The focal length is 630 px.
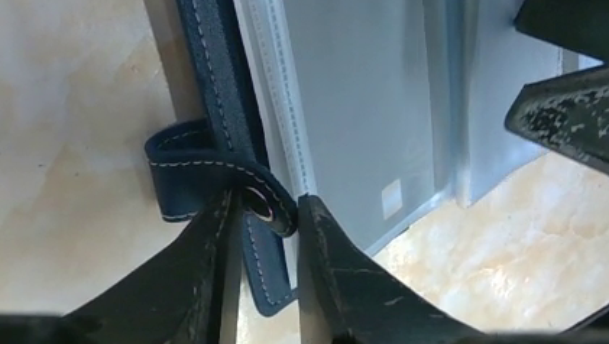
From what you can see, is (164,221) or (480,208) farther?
(480,208)

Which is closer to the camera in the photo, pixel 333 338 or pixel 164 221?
pixel 333 338

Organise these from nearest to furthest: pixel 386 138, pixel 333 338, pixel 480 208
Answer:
pixel 333 338 → pixel 386 138 → pixel 480 208

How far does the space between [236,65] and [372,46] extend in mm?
40

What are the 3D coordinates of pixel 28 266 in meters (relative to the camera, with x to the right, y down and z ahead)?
(-0.065, 0.022, 0.145)

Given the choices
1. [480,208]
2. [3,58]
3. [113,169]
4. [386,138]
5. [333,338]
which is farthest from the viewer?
[480,208]

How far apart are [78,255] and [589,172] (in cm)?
21.4

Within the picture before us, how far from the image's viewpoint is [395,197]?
186 mm

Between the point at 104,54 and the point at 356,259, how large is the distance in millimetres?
74

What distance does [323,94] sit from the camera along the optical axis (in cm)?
15.5

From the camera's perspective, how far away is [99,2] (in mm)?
130

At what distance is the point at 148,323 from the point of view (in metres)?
0.075

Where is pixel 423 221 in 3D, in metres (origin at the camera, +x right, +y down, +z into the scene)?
(0.041, 0.017, 0.221)

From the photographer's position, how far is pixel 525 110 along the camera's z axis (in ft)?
0.505

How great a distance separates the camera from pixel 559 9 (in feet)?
0.604

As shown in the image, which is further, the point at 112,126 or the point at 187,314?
the point at 112,126

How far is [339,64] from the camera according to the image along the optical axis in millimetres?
155

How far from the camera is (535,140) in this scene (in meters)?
0.158

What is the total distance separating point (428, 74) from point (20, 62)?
0.354 ft

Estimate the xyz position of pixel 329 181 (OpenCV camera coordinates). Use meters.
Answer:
(0.006, 0.002, 0.166)

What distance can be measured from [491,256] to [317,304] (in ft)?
0.593

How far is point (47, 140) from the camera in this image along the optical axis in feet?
0.444
